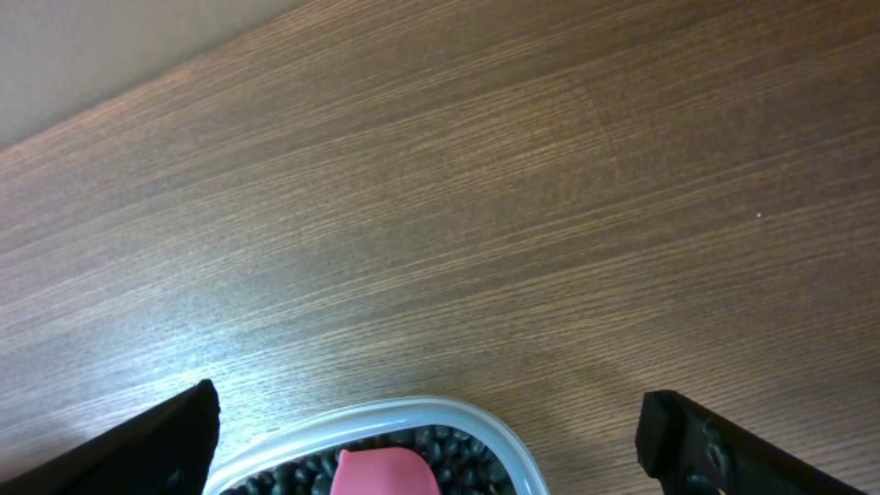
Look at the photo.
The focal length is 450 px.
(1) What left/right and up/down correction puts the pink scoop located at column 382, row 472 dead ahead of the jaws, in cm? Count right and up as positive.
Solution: -2.2, -9.1
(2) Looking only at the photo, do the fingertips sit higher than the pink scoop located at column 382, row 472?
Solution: yes
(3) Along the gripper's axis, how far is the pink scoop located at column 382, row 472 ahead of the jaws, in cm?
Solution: 5.7
